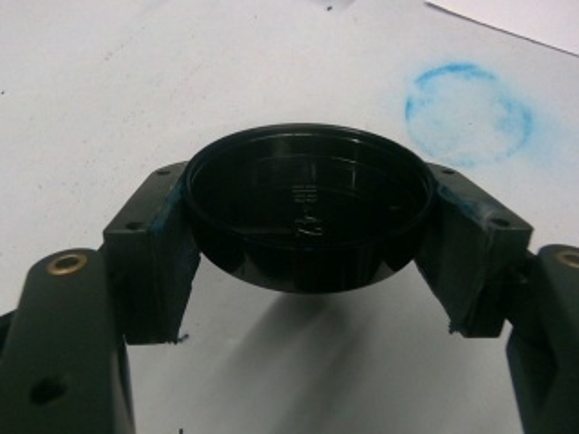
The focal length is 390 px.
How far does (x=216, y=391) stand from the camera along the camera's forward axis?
0.123 metres

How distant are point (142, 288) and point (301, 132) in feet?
0.172

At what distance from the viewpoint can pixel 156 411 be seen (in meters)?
0.123

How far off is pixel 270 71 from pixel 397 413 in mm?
143

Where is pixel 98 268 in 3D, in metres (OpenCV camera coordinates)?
(-0.033, 0.009, 0.067)

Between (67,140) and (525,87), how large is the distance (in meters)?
0.195

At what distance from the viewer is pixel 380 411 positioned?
115 mm

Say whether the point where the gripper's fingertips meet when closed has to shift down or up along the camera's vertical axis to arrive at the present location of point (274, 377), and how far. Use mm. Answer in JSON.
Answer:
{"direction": "down", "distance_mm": 55}

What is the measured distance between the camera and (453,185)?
8.6 centimetres

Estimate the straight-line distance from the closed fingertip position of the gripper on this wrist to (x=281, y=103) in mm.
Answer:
74

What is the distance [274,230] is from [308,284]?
31 millimetres

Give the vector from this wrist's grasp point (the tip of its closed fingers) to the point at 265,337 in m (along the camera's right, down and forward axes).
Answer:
(-0.011, 0.044, 0.020)

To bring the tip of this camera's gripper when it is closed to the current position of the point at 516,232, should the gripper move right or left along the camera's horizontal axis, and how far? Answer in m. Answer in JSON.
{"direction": "right", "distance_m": 0.037}

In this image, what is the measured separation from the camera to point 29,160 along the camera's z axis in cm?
17.3

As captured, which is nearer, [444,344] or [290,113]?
[444,344]

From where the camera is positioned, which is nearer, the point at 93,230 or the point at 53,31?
the point at 93,230

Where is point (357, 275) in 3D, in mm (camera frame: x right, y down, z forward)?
(13, 11, 73)

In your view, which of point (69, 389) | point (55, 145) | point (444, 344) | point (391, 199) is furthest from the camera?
point (55, 145)

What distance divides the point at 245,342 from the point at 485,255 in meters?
0.084

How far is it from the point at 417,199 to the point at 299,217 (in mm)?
31

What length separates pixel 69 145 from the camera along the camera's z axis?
0.173 metres

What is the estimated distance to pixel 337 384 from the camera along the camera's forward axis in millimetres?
120

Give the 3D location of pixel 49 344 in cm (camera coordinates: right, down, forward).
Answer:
(-3.2, 1.7, 5.2)

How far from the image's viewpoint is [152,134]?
0.557 feet

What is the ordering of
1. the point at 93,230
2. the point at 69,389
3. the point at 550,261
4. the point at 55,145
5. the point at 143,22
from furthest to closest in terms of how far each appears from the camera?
the point at 143,22 > the point at 55,145 > the point at 93,230 > the point at 550,261 > the point at 69,389

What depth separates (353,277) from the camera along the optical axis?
0.073 meters

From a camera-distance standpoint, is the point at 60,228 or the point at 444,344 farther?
the point at 60,228
